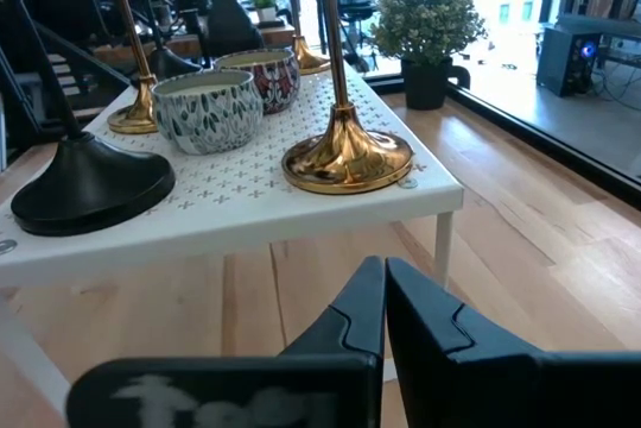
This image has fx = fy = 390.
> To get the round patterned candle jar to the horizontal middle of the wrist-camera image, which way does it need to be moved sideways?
right
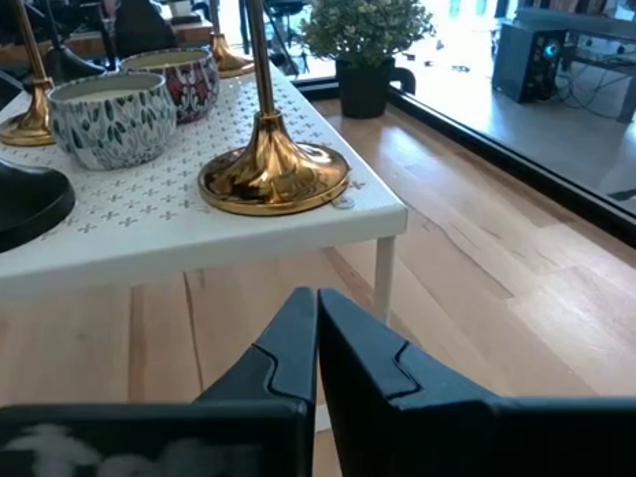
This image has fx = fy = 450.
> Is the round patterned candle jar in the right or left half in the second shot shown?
left
